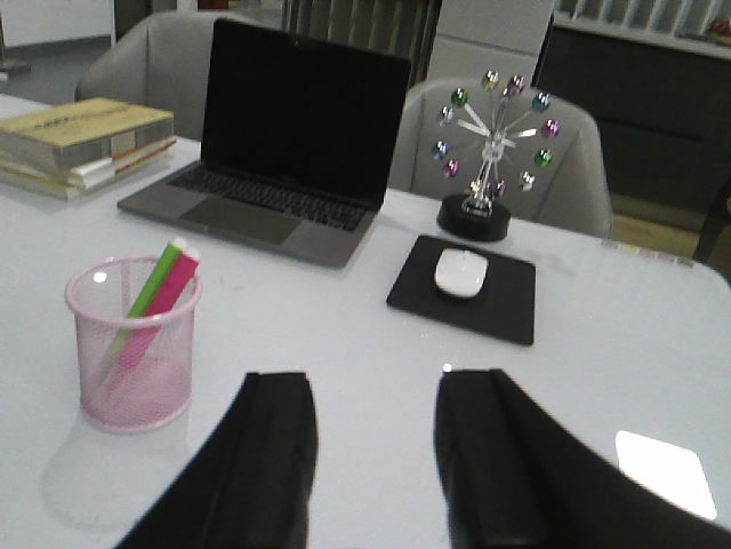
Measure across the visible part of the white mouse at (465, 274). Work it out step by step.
Physical size ≈ 5.7 cm
Edges: (436, 265), (483, 280)
Size in pixels = √((483 - 436)² + (280 - 265)²) = 49 px
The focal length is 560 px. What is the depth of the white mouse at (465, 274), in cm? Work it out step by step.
Distance from the camera = focal length × physical size / size in pixels = 560 × 5.7 / 49 = 65.1 cm
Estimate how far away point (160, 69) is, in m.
1.22
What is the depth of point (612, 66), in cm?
303.3
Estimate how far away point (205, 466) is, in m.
0.08
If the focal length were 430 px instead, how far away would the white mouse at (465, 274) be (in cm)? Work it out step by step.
Distance from the camera = focal length × physical size / size in pixels = 430 × 5.7 / 49 = 50.0 cm
